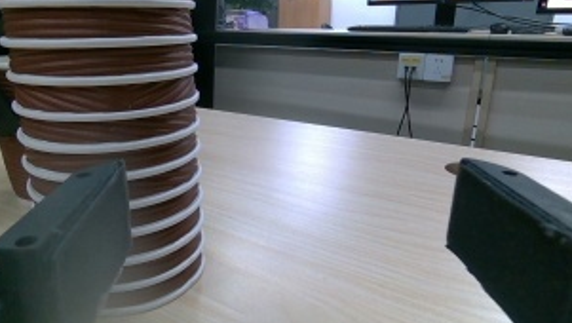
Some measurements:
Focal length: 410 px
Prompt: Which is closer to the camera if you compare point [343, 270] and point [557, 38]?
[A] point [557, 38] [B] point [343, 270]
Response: B

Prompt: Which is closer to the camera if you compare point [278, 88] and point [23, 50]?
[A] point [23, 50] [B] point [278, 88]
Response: A

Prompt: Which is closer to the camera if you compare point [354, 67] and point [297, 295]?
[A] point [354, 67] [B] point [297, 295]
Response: B

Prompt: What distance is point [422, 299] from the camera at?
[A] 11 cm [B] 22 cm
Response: B

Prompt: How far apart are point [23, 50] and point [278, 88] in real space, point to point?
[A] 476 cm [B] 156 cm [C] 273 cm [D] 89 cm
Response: B

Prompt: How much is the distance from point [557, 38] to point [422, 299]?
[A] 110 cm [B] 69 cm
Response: A

